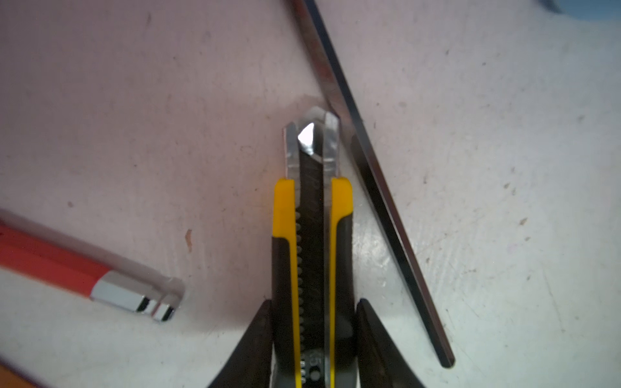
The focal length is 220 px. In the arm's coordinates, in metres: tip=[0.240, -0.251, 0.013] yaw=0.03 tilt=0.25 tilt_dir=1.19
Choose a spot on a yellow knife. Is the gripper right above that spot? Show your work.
Yellow knife: at (312, 235)
Going straight down, the gripper lands at: (310, 316)
Gap right in the picture ≈ 0.000 m
Gap up in the picture ≈ 0.038 m
Picture right, in the arm's axes = (cos(yaw), sin(yaw)) = (cos(0.03), sin(0.03)) = (1.000, 0.030)
Picture up, in the arm's axes = (-sin(yaw), cos(yaw)) = (-0.030, 1.000)
Move = gap right · picture right + gap up · picture up = 0.000 · (1.000, 0.030) + 0.038 · (-0.030, 1.000) = (-0.001, 0.038) m
New position = tip + move = (0.240, -0.251) + (-0.001, 0.038) = (0.239, -0.213) m
Distance to move = √((-0.001)² + 0.038²) = 0.038 m
Lined up (within 0.02 m)? 0.038 ≥ 0.02, so no
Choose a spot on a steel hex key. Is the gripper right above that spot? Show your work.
Steel hex key: at (375, 188)
Going straight down, the gripper lands at: (310, 316)
Gap right in the picture ≈ 0.026 m
Gap up in the picture ≈ 0.052 m
Picture right, in the arm's axes = (cos(yaw), sin(yaw)) = (cos(0.03), sin(0.03)) = (1.000, 0.030)
Picture up, in the arm's axes = (-sin(yaw), cos(yaw)) = (-0.030, 1.000)
Move = gap right · picture right + gap up · picture up = 0.026 · (1.000, 0.030) + 0.052 · (-0.030, 1.000) = (0.024, 0.053) m
New position = tip + move = (0.240, -0.251) + (0.024, 0.053) = (0.264, -0.198) m
Distance to move = √(0.024² + 0.053²) = 0.058 m
Lined up (within 0.02 m)? 0.058 ≥ 0.02, so no
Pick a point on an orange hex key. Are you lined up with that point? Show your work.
Orange hex key: at (59, 264)
Going straight down, the gripper lands at: (310, 316)
Gap right in the picture ≈ -0.090 m
Gap up in the picture ≈ 0.030 m
Picture right, in the arm's axes = (cos(yaw), sin(yaw)) = (cos(0.03), sin(0.03)) = (1.000, 0.030)
Picture up, in the arm's axes = (-sin(yaw), cos(yaw)) = (-0.030, 1.000)
Move = gap right · picture right + gap up · picture up = -0.090 · (1.000, 0.030) + 0.030 · (-0.030, 1.000) = (-0.091, 0.027) m
New position = tip + move = (0.240, -0.251) + (-0.091, 0.027) = (0.149, -0.224) m
Distance to move = √((-0.091)² + 0.027²) = 0.095 m
Lined up (within 0.02 m)? 0.095 ≥ 0.02, so no
